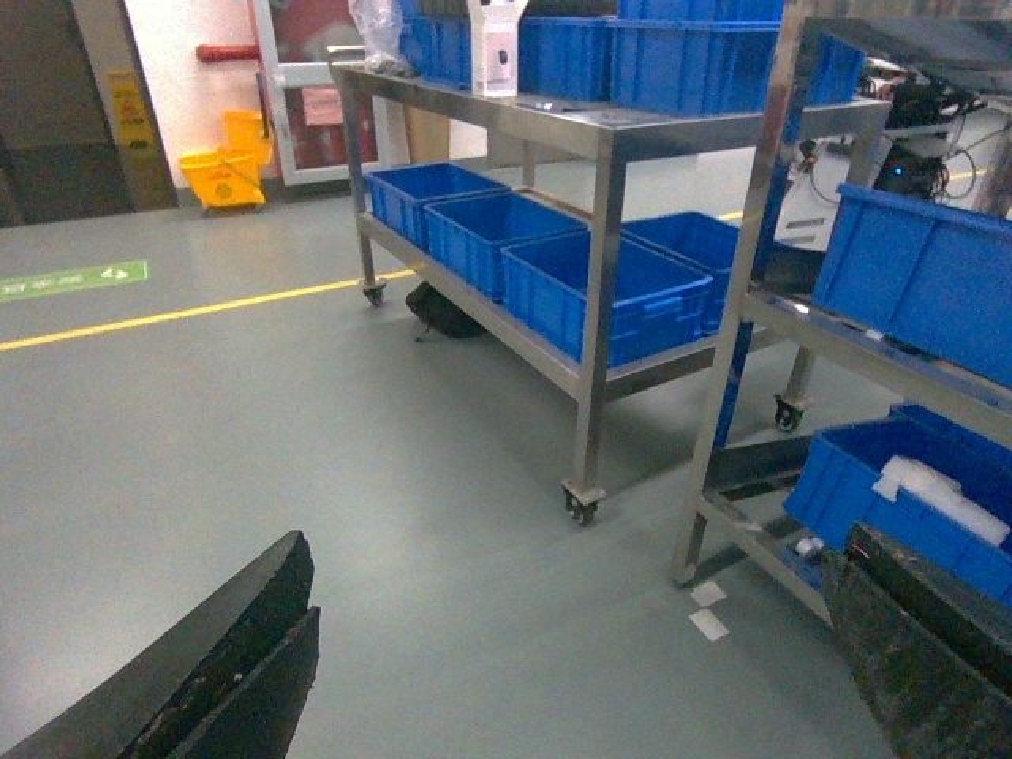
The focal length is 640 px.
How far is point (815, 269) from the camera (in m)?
1.063
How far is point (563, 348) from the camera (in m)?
1.464
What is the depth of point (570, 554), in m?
1.455
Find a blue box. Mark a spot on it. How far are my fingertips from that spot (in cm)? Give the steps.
Where the fingertips would meet: pixel (576, 541), depth ~ 10.0 cm
Blue box: pixel (919, 269), depth ~ 82.5 cm
Ahead = object depth - fingertip depth = 82.5 - 10.0 = 72.5 cm
Right of the fingertips ~ 50.8 cm
Down from the fingertips ~ -18.8 cm
Distance = sqrt(ahead**2 + right**2 + down**2) = sqrt(72.5**2 + 50.8**2 + (-18.8)**2) = 90.5 cm
